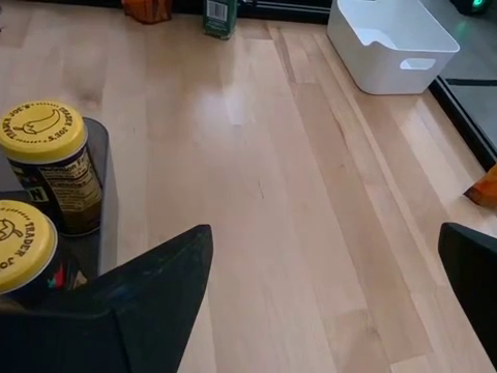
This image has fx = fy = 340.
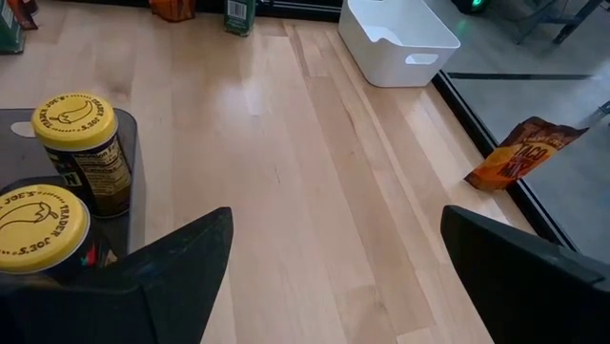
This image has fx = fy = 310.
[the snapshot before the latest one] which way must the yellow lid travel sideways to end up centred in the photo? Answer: right
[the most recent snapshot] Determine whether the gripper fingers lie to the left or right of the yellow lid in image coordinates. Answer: right
